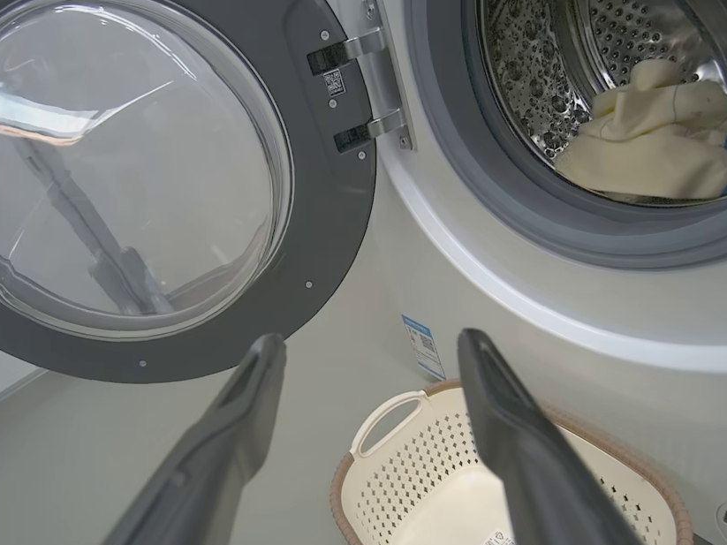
What's the front-to-back distance from point (594, 505) to point (619, 147), relative to the camera? Measure in millimeters.
Answer: 299 millimeters
What is the depth value of point (668, 478)? Measure in millimeters.
Answer: 390 millimeters
Say the depth of point (353, 486). Measure in millimeters.
Answer: 466 millimeters
